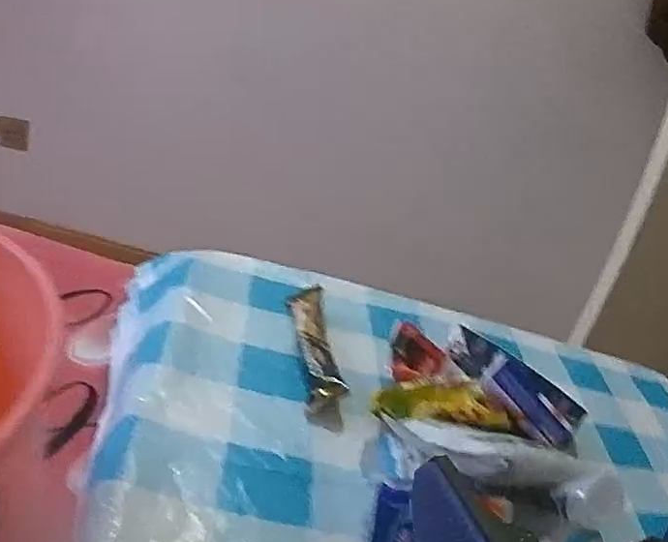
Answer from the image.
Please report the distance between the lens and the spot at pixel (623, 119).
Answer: About 149 centimetres.
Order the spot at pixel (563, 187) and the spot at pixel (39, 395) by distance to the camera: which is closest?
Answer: The spot at pixel (39, 395).
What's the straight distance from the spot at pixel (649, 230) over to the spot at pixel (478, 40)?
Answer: About 62 centimetres.
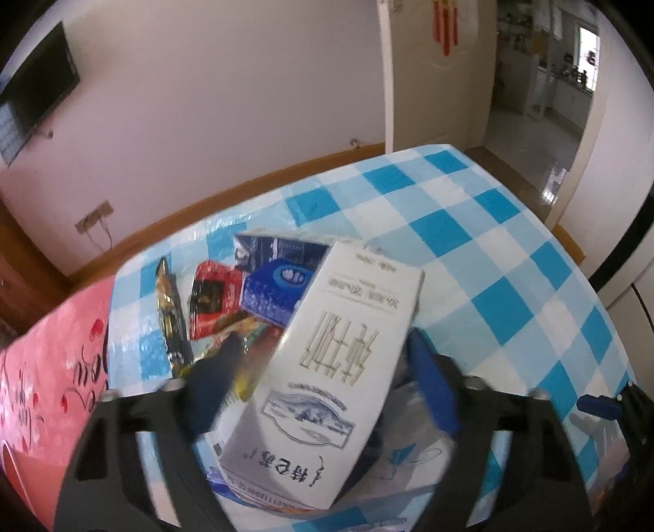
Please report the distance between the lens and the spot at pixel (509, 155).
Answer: About 147 centimetres.
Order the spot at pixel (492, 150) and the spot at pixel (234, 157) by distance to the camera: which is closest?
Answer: The spot at pixel (234, 157).
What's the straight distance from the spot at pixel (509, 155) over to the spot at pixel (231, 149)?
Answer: About 202 centimetres.
